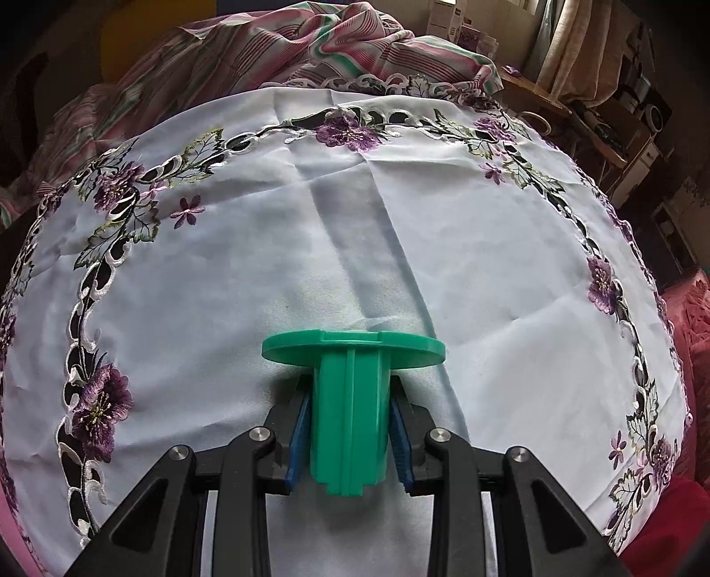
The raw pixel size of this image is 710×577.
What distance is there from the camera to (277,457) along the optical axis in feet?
0.233

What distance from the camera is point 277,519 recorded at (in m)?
0.092

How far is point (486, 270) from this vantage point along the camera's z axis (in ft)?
0.516

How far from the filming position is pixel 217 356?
0.123m

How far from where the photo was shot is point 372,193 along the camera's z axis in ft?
0.558

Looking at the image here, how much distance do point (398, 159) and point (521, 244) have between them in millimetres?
117

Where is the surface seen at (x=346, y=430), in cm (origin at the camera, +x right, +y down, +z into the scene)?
(-0.1, 4.1, 8.7)

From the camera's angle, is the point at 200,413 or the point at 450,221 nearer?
the point at 200,413

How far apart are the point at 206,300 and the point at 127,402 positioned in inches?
2.95

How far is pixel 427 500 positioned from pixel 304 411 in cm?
7.4

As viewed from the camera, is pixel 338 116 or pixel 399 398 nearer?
pixel 399 398

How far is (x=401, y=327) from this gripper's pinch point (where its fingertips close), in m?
0.038

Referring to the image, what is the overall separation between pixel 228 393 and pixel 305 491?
5.7 centimetres

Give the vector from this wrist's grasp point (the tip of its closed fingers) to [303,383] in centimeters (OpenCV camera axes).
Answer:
(-1.9, -0.7, -2.3)

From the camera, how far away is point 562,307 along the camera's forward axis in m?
0.153

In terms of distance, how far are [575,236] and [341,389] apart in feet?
0.863

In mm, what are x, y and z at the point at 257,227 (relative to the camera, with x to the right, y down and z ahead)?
(-57, -52, 158)

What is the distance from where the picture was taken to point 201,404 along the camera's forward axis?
111 mm

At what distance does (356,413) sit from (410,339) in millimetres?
33

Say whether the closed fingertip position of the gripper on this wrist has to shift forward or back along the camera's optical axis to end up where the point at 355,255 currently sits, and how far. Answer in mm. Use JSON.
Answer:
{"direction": "forward", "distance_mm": 23}

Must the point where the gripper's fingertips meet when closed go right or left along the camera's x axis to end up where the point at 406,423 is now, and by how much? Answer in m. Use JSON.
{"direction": "right", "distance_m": 0.018}

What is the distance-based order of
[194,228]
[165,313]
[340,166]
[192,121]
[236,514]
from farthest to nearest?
[192,121], [340,166], [194,228], [165,313], [236,514]

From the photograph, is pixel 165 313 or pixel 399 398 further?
pixel 165 313

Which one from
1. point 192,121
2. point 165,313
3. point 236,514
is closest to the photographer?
point 236,514

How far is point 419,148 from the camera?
20.9cm

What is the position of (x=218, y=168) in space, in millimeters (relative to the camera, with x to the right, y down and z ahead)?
(-103, -112, 177)

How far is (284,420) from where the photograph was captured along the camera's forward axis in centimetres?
8.6
